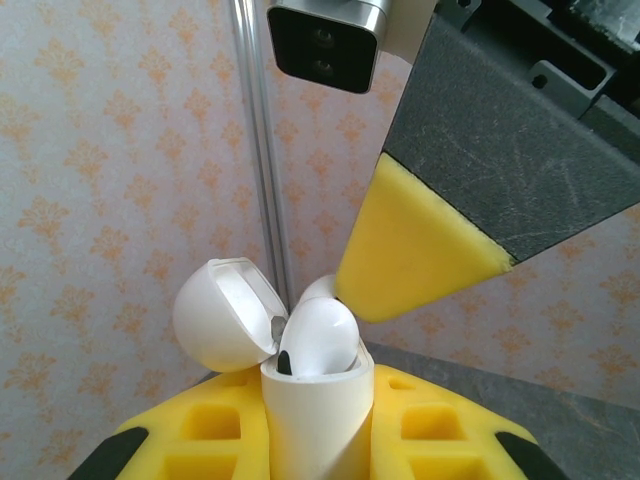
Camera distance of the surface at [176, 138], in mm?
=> The depth is 651 mm.
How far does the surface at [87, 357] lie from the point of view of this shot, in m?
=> 0.561 m from the camera.
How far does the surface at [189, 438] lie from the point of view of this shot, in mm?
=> 65 mm or so.
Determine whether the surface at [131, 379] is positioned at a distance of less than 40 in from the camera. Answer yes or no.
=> Yes.
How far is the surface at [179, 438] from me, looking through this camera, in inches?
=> Estimated at 2.3 in.
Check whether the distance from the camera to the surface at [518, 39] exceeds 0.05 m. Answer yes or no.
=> Yes.
